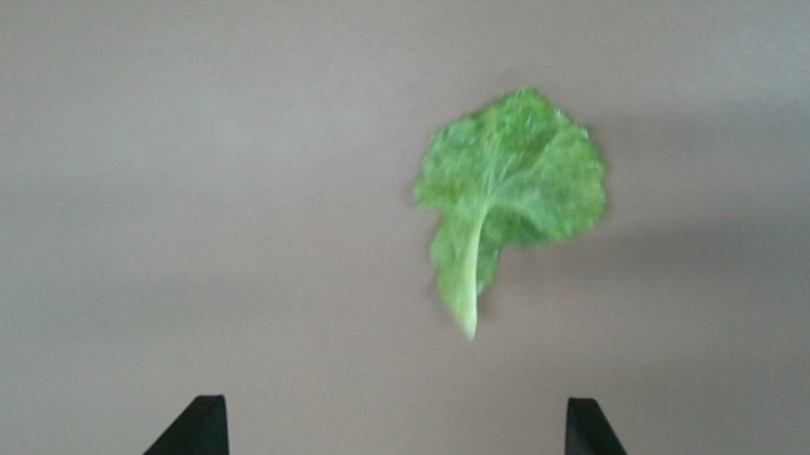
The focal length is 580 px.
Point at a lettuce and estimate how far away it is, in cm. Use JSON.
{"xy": [510, 185], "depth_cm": 40.3}
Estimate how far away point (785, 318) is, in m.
0.418
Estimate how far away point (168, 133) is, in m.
0.439
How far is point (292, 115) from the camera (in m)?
0.428
